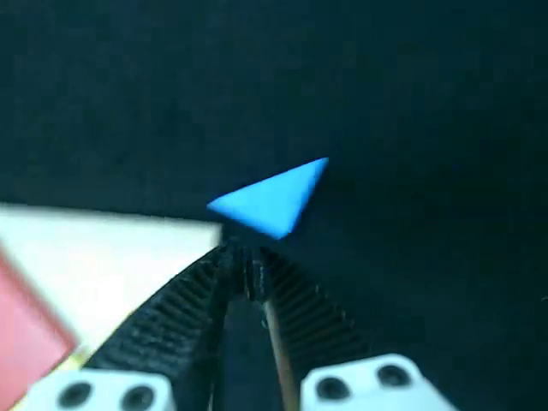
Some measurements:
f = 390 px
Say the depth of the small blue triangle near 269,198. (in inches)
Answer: 6.4 in
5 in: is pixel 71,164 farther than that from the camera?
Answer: yes
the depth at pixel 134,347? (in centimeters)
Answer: 8.5 cm
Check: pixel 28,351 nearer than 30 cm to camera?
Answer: yes
